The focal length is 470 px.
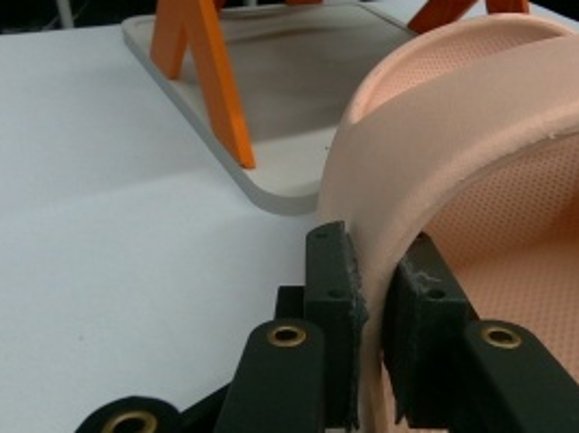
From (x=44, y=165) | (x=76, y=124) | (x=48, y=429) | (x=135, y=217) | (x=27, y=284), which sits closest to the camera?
(x=48, y=429)

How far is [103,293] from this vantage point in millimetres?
191

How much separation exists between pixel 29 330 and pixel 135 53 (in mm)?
247

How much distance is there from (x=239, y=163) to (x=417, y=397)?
18.1 cm

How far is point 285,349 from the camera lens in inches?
2.65

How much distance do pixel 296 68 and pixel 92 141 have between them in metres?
0.153

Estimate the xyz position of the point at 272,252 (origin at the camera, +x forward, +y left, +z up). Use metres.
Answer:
(0.214, 0.008, -0.016)

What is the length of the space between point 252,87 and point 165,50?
0.058 metres

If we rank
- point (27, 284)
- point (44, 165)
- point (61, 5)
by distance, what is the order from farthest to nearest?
point (61, 5), point (44, 165), point (27, 284)

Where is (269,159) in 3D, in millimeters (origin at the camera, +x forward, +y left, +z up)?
(253, 10, 30)

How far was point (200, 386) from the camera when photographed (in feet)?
0.531

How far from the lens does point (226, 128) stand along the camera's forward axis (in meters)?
0.242

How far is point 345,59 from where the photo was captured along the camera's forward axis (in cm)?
36.6

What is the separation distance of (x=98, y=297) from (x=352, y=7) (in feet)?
1.290

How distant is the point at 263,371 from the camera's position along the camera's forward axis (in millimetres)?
63

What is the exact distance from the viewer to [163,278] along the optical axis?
0.198 m

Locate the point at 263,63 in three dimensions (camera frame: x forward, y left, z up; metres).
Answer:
(0.347, 0.018, 0.111)

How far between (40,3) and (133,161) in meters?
2.082

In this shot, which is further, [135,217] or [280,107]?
[280,107]

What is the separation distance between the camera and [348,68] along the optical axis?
355 mm

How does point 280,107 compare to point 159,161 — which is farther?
point 280,107

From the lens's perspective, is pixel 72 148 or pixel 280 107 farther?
pixel 280 107

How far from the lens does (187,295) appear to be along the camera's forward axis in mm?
192
